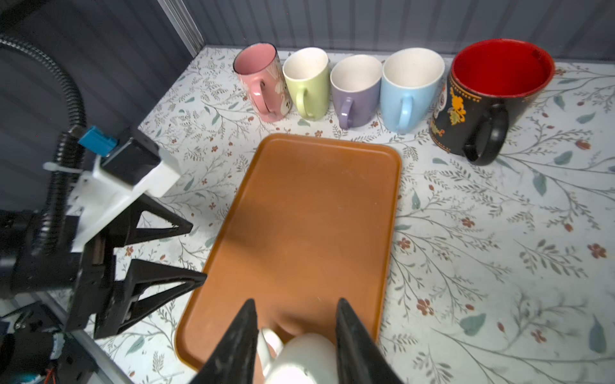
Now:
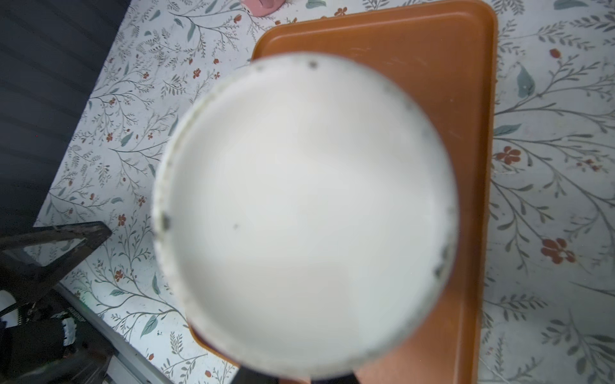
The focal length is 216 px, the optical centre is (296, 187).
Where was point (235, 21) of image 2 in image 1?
[249, 120]
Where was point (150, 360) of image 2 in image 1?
[130, 377]
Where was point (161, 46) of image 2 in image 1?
[190, 123]
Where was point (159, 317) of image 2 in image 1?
[146, 338]
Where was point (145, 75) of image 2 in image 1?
[173, 140]
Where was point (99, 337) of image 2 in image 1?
[84, 354]
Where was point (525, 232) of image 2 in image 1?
[409, 293]
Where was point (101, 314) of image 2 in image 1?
[91, 332]
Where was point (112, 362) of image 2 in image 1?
[92, 378]
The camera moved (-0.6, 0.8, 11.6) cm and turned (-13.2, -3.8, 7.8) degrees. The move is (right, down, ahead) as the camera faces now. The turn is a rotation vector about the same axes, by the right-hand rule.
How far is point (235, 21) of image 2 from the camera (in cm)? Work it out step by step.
Same point in image 1: (249, 120)
Lens distortion: small, but non-square pixels can throw off triangulation
Estimated depth ≈ 34.6 cm
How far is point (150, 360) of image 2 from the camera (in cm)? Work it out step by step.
Same point in image 1: (130, 377)
Lens distortion: small, but non-square pixels can throw off triangulation
Estimated depth ≈ 26.6 cm
